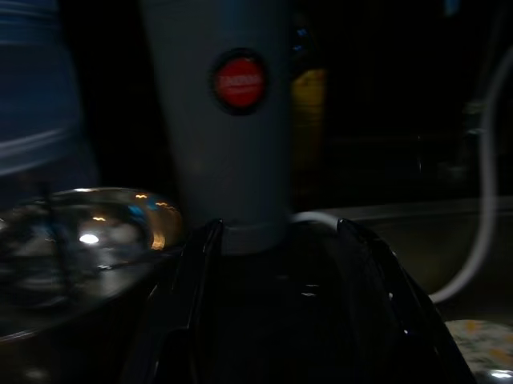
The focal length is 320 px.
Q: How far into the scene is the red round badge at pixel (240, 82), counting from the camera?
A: Approx. 24.3cm.
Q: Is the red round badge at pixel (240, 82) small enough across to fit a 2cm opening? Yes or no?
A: No.
